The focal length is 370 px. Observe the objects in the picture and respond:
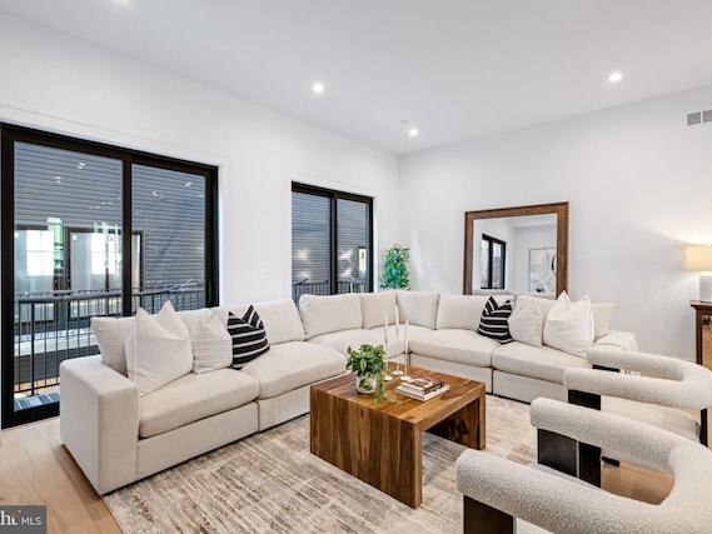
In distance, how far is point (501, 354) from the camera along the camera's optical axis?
11.0ft

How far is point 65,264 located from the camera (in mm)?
3132

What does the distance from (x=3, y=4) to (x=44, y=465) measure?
313cm

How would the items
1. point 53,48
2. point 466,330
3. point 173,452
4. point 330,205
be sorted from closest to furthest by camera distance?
1. point 173,452
2. point 53,48
3. point 466,330
4. point 330,205

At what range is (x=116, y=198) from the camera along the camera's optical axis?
11.1 feet

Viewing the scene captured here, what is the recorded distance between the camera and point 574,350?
3.20m

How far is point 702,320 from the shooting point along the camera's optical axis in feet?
11.5

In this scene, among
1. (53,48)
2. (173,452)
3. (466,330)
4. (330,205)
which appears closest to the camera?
(173,452)

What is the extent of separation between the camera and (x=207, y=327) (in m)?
2.79

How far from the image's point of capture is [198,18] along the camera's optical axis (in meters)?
2.70

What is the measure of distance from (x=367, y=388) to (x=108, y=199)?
2.86 m

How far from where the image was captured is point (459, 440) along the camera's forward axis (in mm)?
2532

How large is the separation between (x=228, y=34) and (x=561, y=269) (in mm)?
4333

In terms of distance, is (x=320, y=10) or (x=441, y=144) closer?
(x=320, y=10)

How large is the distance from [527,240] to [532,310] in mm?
1594

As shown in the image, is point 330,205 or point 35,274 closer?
point 35,274

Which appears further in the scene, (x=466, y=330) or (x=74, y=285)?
(x=466, y=330)

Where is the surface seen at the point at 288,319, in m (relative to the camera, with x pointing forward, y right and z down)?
(3.69, -0.67, 0.53)

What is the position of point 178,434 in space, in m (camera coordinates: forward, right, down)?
(2.26, -1.08, 1.03)

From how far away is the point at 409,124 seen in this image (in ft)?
15.6

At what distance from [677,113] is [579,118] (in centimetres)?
92

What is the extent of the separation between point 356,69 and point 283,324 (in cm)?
252

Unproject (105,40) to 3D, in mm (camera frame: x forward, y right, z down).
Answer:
(3006, -2028, -1839)
